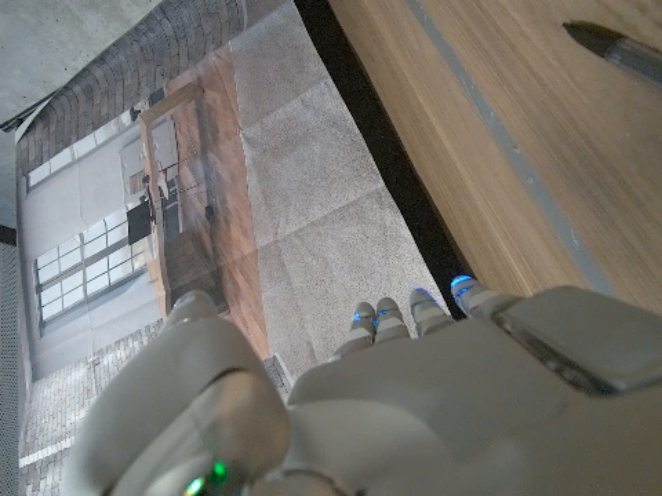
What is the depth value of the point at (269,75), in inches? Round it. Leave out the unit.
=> 24
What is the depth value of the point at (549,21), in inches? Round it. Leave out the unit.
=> 7
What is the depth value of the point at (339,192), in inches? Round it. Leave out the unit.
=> 20
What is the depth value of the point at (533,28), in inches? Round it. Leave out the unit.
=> 7
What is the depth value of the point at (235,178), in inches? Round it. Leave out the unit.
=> 22
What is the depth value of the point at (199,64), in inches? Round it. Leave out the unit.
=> 27
